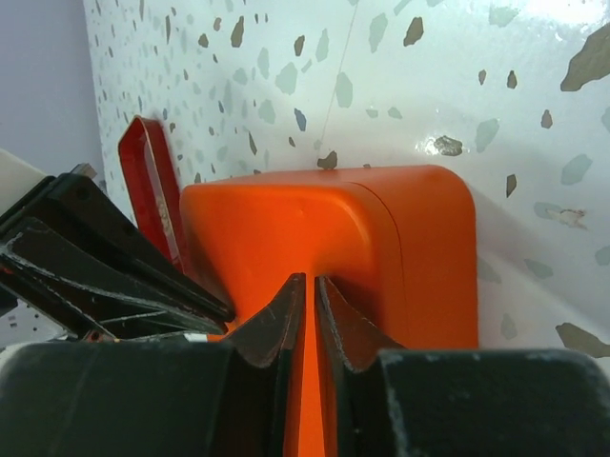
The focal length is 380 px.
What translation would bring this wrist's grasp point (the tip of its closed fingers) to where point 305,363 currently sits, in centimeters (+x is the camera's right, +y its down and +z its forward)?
(-0.2, 4.0, 2.0)

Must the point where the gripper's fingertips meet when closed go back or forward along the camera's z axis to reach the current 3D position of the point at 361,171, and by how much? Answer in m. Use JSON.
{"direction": "forward", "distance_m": 0.032}

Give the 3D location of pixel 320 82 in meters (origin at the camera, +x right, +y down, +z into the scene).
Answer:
(0.005, -0.087, 0.215)

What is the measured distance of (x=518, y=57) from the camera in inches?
5.25

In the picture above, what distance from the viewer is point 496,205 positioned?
0.153 metres

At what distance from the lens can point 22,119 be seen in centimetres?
65.0

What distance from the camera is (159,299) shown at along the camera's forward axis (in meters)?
0.215

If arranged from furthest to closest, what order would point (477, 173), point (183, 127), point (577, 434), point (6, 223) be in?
point (183, 127), point (6, 223), point (477, 173), point (577, 434)

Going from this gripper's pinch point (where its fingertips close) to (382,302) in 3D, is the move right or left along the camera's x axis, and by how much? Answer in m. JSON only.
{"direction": "right", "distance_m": 0.025}

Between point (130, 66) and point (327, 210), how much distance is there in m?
0.465

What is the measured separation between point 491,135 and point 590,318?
0.254 ft

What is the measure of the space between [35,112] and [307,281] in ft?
2.406

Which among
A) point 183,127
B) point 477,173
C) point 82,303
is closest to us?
point 477,173

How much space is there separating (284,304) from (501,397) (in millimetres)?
79

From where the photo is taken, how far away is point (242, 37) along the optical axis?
0.265 meters

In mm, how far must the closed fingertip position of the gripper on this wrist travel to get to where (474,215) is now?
76

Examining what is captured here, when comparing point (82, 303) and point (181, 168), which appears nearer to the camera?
point (82, 303)

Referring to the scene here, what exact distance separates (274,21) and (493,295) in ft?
0.669

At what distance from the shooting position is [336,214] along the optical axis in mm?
134

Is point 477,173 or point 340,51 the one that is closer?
point 477,173

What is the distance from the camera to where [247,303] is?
0.690 ft

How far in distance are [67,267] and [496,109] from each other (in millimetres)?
219

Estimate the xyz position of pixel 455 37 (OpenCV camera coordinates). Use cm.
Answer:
(5.7, -7.9, 14.9)

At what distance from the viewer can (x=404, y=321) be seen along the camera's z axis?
13.6 centimetres

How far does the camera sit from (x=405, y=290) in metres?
0.135

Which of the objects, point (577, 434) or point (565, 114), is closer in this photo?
point (577, 434)

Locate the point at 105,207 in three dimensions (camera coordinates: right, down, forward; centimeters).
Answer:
(-12.1, -1.6, 21.8)
